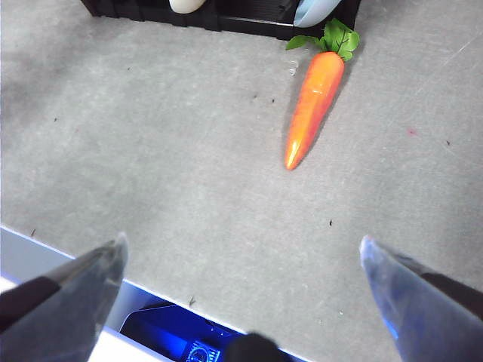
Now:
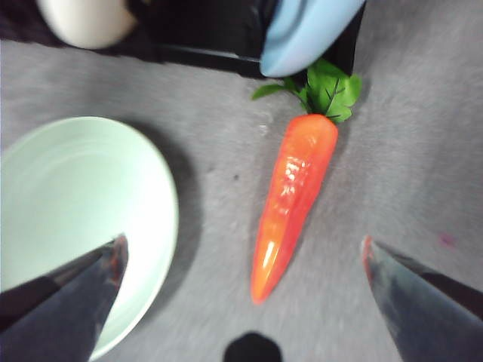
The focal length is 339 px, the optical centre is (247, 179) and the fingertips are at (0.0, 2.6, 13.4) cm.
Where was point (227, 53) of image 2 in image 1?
[268, 21]
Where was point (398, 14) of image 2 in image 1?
[384, 2]
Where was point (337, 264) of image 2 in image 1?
[341, 148]
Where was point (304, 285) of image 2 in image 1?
[319, 161]
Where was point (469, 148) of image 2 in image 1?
[427, 80]
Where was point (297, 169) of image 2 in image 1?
[317, 87]
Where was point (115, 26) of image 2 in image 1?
out of view
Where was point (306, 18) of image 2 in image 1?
out of view
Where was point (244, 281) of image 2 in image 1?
[279, 161]
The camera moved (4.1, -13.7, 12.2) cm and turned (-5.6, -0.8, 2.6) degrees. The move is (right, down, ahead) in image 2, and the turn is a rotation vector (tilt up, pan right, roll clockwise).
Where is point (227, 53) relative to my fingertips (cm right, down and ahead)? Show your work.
Match in image 1: (268, 21)
Lens distortion: small
Corrected for the turn = (268, 21) rotated by (5.6, 0.8, -2.6) degrees = (266, -23)
Shift in y = -23 − 53 = -76 px
Pixels from centre = -23 − 179 = -202 px
Depth = (focal length × move down − pixels from centre × move ahead) / shift = (339 × (-13.7) − (-202) × 12.2) / (-76) = (-4644.3 − (-2464.4)) / (-76) = -2179.9 / (-76) = 28.7 cm
Right of the camera = (x − centre x) × depth / focal length = (227 − 247) × 28.7 / 339 = -1.7 cm
Down from the camera = (y − centre y) × depth / focal length = (53 − 179) × 28.7 / 339 = -10.7 cm
Offset = (right, down, depth) − fingertips = (-1.7, -10.7, 28.7) − (0.0, 2.6, 13.4) = (-1.7, -13.3, 15.3) cm
Is that point where the fingertips would close? no
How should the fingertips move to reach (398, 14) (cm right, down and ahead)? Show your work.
Match in image 1: (384, 2)
Lens distortion: small
Corrected for the turn = (384, 2) rotated by (5.6, 0.8, -2.6) degrees = (388, -51)
Shift in y = -51 − 14 = -65 px
Pixels from centre = -51 − 179 = -230 px
Depth = (focal length × move down − pixels from centre × move ahead) / shift = (339 × (-13.7) − (-230) × 12.2) / (-65) = (-4644.3 − (-2806)) / (-65) = -1838.3 / (-65) = 28.3 cm
Right of the camera = (x − centre x) × depth / focal length = (398 − 247) × 28.3 / 339 = 12.6 cm
Down from the camera = (y − centre y) × depth / focal length = (14 − 179) × 28.3 / 339 = -13.8 cm
Offset = (right, down, depth) − fingertips = (12.6, -13.8, 28.3) − (0.0, 2.6, 13.4) = (12.6, -16.4, 14.9) cm
Is that point where the fingertips would close? no
